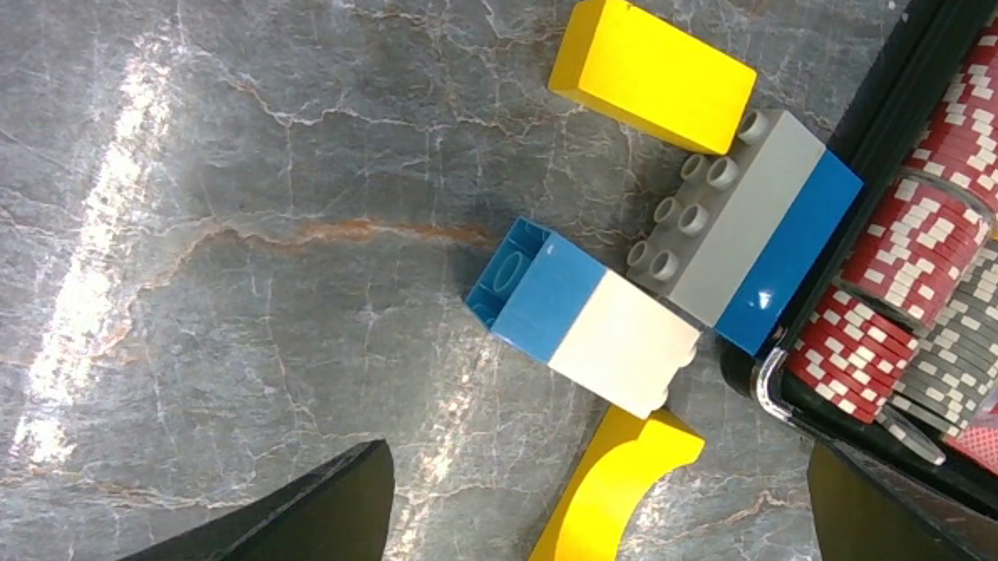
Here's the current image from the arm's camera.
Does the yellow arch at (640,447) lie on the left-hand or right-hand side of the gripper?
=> My answer: right.
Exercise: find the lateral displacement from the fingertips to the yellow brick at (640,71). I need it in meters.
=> Best guess: 0.011m right.
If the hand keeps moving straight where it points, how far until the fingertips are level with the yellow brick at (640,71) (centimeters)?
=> Approximately 10.1cm.
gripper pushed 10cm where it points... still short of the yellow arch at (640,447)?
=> no
